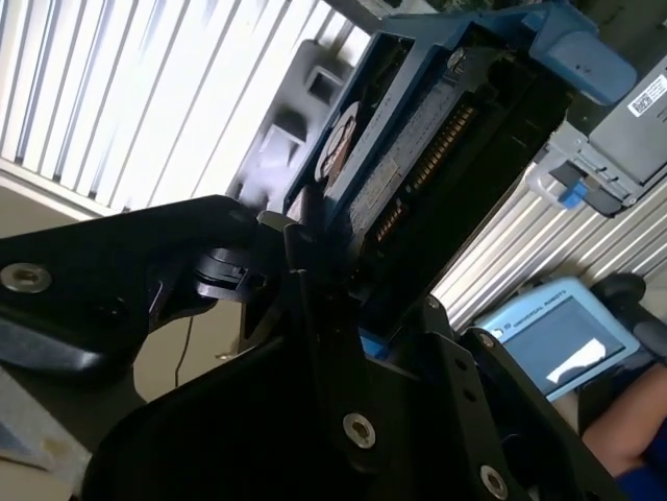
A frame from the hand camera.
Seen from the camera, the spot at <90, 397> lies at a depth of 0.064 metres.
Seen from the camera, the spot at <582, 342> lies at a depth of 0.583 metres.
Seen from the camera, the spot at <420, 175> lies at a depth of 0.107 metres.
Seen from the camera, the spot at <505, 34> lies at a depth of 0.102 metres.
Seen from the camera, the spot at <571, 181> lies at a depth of 0.319 metres.
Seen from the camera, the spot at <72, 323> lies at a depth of 0.065 metres.
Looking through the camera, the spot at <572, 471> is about 0.083 metres away.
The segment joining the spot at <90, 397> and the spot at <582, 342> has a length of 0.661 metres.
